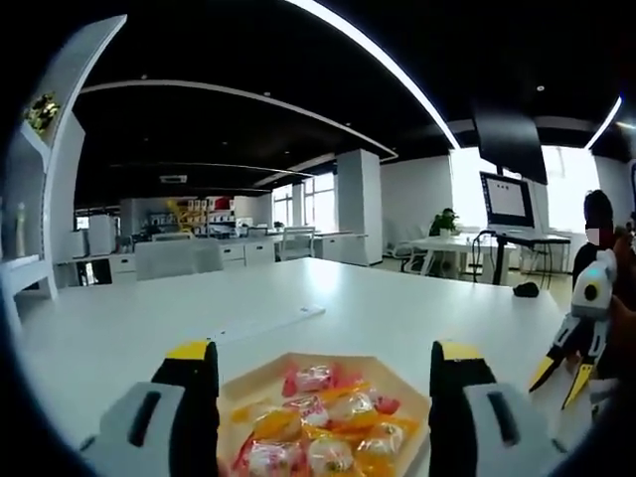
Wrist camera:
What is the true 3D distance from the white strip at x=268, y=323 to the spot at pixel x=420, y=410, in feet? Roughly 1.1 ft.
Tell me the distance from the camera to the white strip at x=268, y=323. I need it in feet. It's 1.3 ft away.
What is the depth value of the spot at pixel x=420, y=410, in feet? Depth: 0.4 ft.
